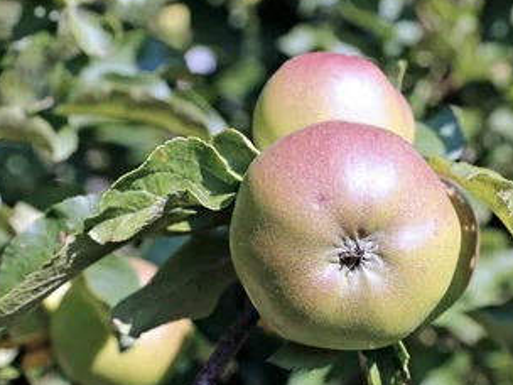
grip width for the ripe apple at column 343, row 237:
7 cm
